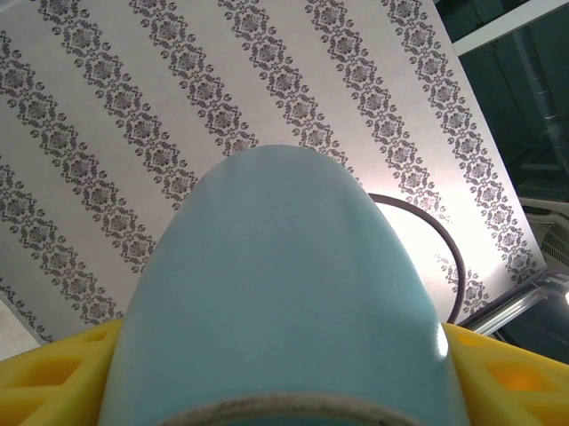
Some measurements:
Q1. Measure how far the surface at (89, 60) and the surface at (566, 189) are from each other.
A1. About 2916 millimeters.

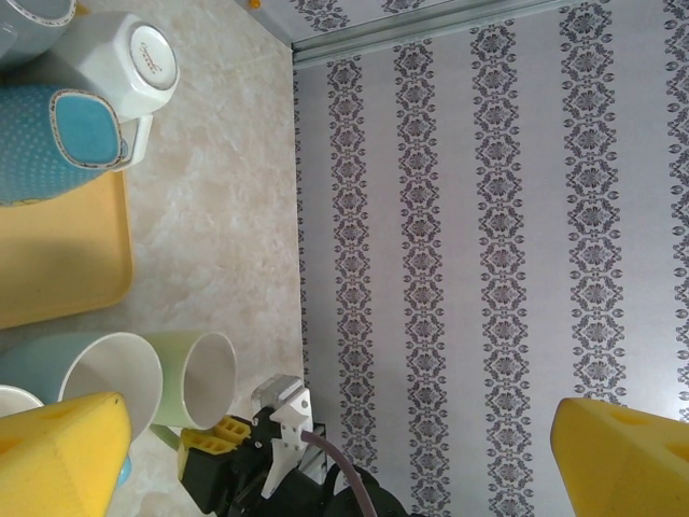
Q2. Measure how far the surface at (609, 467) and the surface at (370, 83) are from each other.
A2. About 799 millimeters.

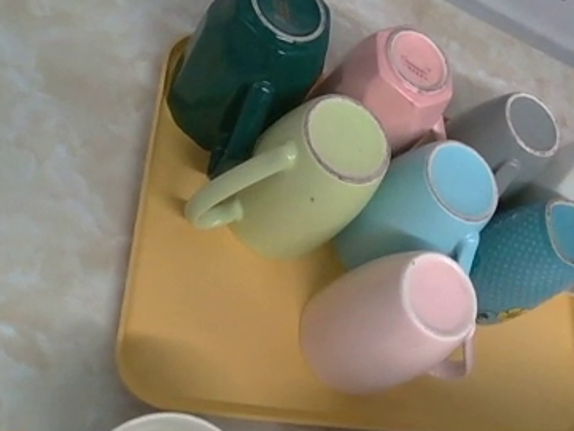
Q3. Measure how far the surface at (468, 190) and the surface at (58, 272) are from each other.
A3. About 250 millimeters.

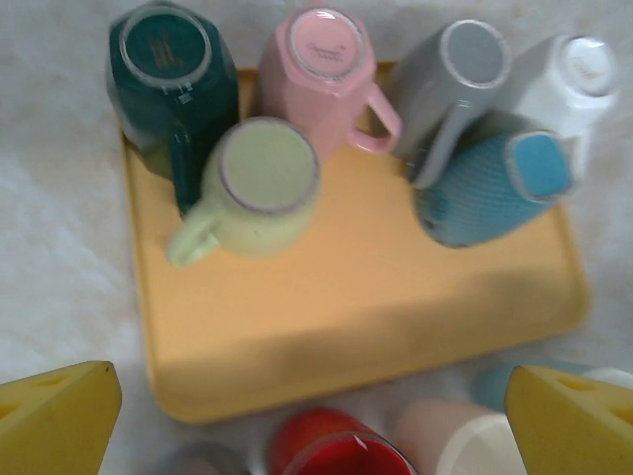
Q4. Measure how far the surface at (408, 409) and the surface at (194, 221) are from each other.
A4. About 210 millimeters.

